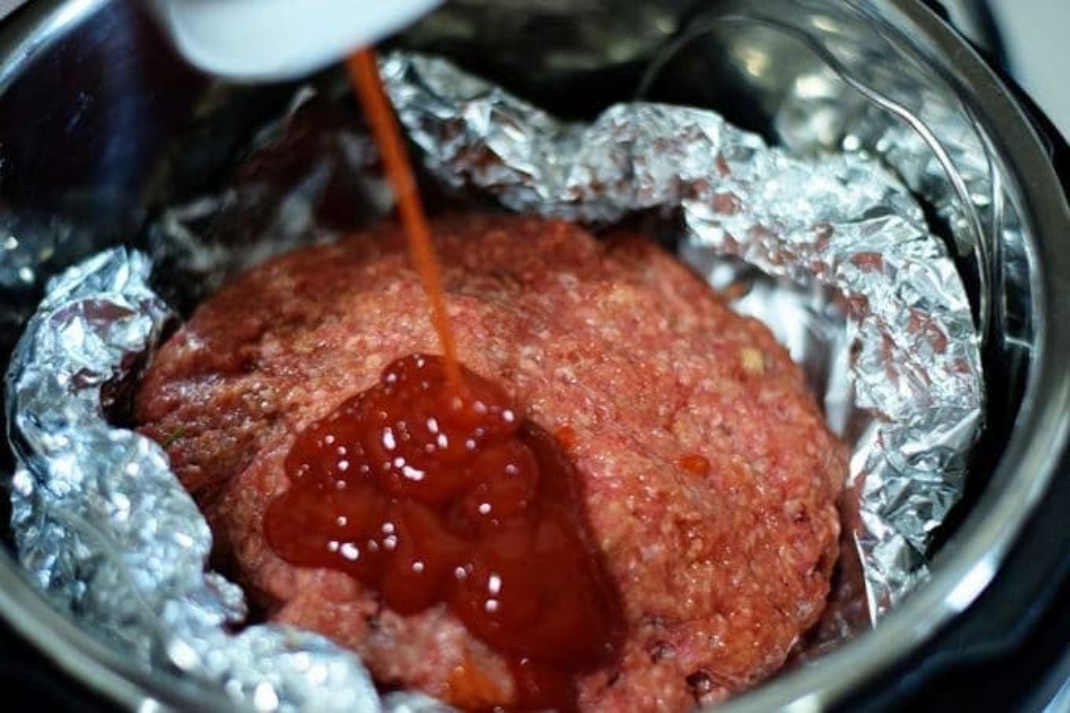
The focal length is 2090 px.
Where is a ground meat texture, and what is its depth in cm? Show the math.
Location: (589, 380)
Endpoints: (167, 342), (834, 524)
Apparent span = √((834 − 167)² + (524 − 342)²) = 691 px
Physical span ≈ 15.0 cm
Depth = focal length × physical span ÷ apparent span = 2090 × 15.0 ÷ 691 = 45.4 cm
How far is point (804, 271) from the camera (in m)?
0.482
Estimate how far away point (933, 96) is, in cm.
46.0
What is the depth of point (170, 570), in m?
0.409
